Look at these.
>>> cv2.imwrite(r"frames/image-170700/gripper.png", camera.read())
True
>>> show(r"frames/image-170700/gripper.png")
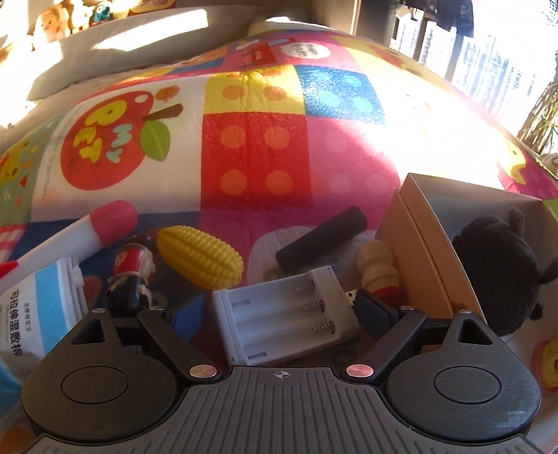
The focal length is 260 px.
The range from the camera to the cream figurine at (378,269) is 16 centimetres.
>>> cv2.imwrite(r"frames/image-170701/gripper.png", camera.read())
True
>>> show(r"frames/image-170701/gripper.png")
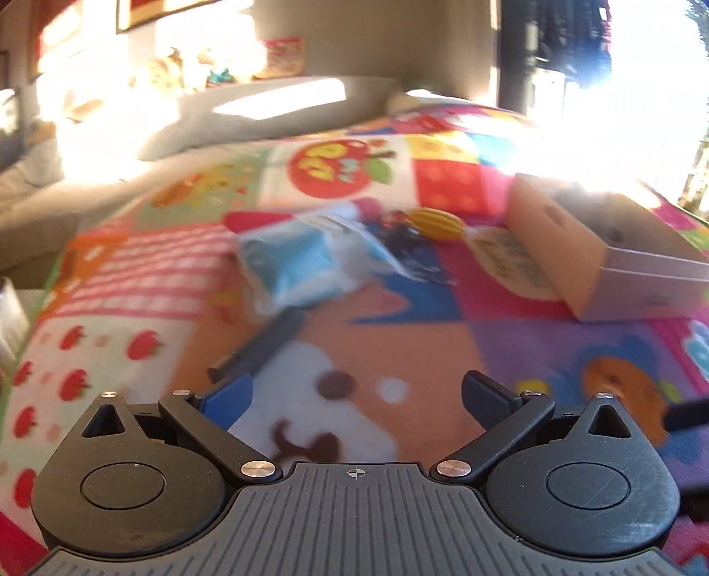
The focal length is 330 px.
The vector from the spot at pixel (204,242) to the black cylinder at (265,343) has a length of 18 centimetres.
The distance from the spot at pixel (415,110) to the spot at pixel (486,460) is 77 centimetres.
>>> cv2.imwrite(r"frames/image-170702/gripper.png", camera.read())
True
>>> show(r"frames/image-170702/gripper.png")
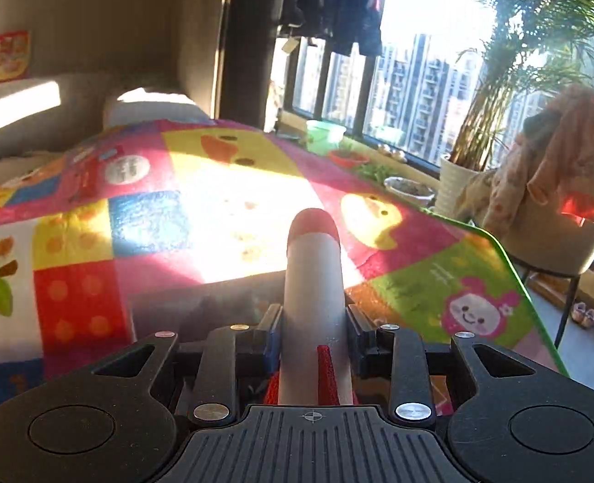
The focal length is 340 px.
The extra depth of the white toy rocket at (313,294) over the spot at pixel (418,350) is 5 centimetres.
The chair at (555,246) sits 80 centimetres from the camera.
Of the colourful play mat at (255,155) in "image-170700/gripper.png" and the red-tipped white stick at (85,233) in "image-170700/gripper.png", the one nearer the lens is the red-tipped white stick.
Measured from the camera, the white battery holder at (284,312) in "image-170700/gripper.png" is 13 centimetres away.
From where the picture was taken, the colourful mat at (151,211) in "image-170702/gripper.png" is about 39 centimetres away.
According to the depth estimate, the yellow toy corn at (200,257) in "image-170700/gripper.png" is 15 centimetres from the camera.
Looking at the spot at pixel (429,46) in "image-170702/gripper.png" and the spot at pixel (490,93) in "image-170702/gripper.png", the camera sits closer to the spot at pixel (490,93) in "image-170702/gripper.png".
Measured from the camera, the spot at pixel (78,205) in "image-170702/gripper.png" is 37 centimetres away.
